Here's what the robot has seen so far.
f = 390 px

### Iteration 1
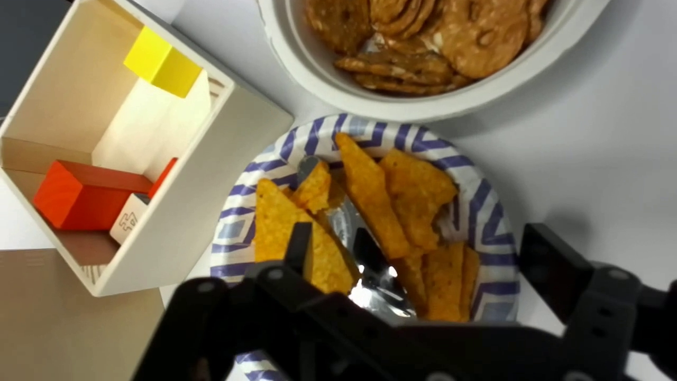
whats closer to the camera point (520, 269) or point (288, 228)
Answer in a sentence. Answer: Point (520, 269) sits closer.
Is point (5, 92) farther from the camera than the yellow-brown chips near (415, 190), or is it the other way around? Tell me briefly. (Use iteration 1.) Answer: Looks like point (5, 92).

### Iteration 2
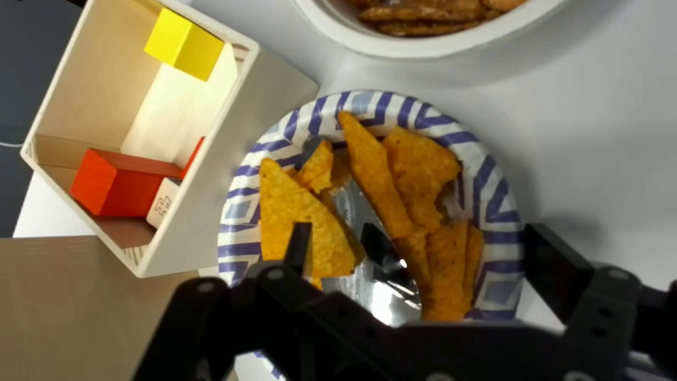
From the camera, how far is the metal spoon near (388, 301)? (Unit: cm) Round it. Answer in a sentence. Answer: The camera is 18 centimetres from the metal spoon near (388, 301).

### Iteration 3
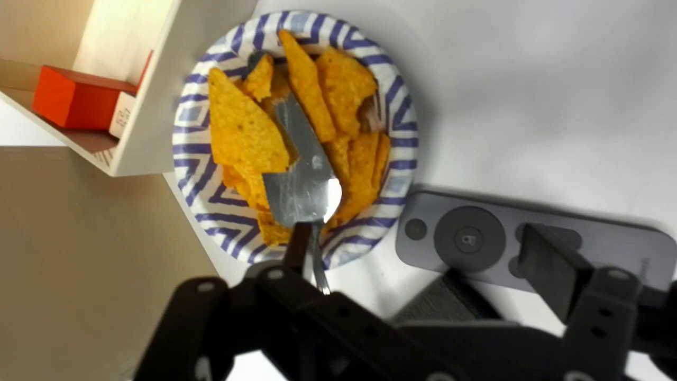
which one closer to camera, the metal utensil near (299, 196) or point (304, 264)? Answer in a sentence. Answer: Point (304, 264) is closest.
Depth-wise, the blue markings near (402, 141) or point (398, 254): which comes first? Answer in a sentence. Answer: The closer one is the blue markings near (402, 141).
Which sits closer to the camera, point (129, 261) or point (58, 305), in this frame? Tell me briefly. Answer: Going with point (58, 305).
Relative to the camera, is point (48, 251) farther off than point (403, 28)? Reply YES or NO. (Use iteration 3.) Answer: NO
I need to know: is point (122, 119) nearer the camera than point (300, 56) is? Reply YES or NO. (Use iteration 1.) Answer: NO
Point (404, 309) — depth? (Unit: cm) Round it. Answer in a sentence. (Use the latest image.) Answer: It's 24 centimetres away.
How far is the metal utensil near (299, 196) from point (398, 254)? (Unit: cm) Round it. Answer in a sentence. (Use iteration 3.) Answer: My estimate is 7 centimetres.
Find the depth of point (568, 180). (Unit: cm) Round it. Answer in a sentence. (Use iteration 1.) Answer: It's about 19 centimetres away.
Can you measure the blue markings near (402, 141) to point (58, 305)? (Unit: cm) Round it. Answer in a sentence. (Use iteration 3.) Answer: They're about 18 centimetres apart.
